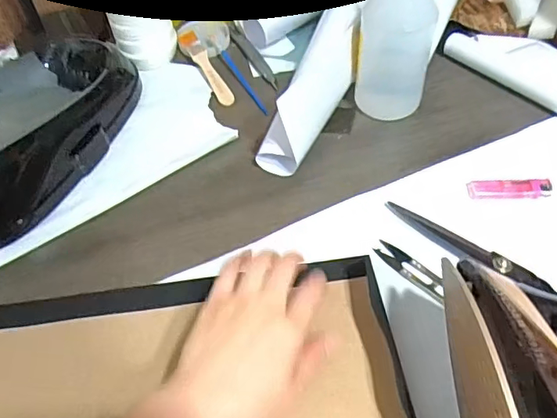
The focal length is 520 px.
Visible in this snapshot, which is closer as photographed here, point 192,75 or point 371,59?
point 371,59

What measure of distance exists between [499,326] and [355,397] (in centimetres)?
13.0

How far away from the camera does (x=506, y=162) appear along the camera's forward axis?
55.6cm

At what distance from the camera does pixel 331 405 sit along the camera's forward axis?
0.39 m

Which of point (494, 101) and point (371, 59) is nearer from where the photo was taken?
point (371, 59)

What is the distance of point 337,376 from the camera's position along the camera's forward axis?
15.92 inches

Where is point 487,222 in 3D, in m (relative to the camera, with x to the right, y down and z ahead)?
(0.202, 0.013, 0.511)

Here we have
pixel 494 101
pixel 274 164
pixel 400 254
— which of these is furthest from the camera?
pixel 494 101

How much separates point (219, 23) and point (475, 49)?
34.0cm

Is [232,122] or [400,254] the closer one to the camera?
[400,254]

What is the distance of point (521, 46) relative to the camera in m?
0.63

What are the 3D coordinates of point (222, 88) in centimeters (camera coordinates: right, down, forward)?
(-7.0, -15.0, 64.5)

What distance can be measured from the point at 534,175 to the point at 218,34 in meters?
0.43

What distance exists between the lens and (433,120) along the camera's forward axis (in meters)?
0.61

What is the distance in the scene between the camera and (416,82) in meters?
0.59

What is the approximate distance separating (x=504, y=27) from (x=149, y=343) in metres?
0.60

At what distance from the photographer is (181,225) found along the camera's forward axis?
53.1cm

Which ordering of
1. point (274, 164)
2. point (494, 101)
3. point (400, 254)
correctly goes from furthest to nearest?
point (494, 101) → point (274, 164) → point (400, 254)

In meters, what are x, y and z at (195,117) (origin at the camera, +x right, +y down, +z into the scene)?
(-0.100, -0.109, 0.619)

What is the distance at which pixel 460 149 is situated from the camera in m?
0.59

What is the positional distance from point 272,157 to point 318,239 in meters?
0.11

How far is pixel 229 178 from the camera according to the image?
568 millimetres

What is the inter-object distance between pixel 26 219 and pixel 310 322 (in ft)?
1.12
